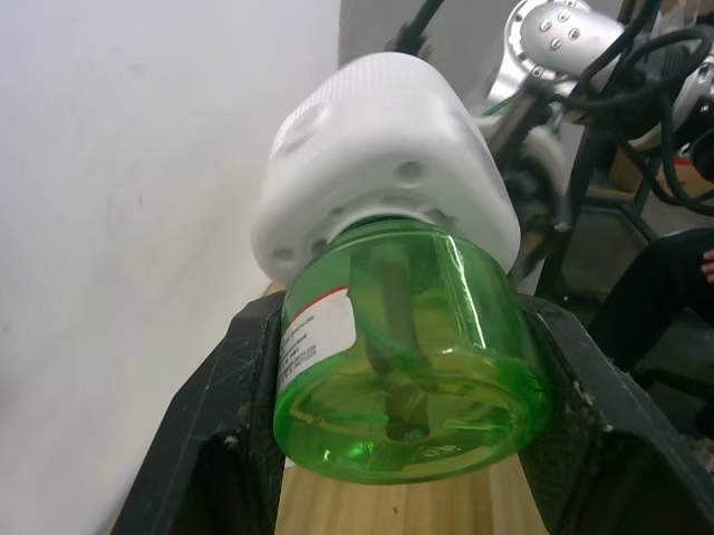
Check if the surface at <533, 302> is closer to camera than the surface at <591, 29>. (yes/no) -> Yes
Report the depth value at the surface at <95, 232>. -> Approx. 28.6 centimeters
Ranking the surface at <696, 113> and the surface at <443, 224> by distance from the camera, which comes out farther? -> The surface at <696, 113>
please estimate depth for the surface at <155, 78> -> Approx. 32.6 centimeters
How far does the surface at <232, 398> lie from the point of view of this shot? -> Approx. 6.1 centimeters
